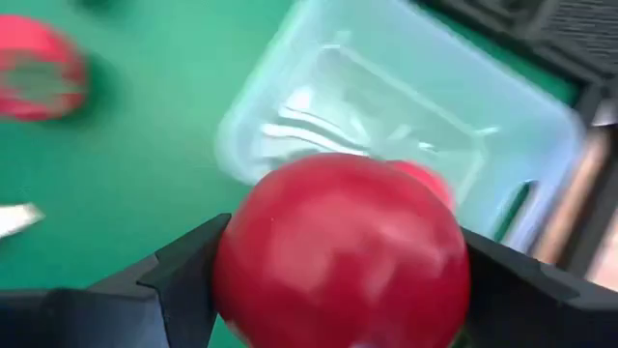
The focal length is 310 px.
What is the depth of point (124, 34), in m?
0.249
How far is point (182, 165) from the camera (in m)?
0.255
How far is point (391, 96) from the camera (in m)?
0.267
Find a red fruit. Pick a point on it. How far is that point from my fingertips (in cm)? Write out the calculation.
Where the fingertips would meet: pixel (340, 229), depth ≈ 10.9 cm
Red fruit: pixel (342, 275), depth ≈ 6.6 cm
Ahead = object depth - fingertip depth = 6.6 - 10.9 = -4.3 cm
Right of the fingertips ≈ -0.4 cm
Down from the fingertips ≈ 0.2 cm
Total distance = sqrt(ahead^2 + right^2 + down^2) = sqrt((-4.3)^2 + (-0.4)^2 + 0.2^2) = 4.3 cm
